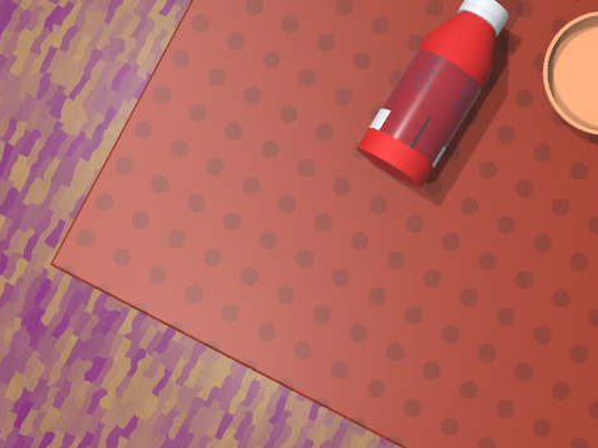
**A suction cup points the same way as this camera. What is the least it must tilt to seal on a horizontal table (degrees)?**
6

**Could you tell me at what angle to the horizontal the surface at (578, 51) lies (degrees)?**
0

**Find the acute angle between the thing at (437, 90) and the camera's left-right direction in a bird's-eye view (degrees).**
58

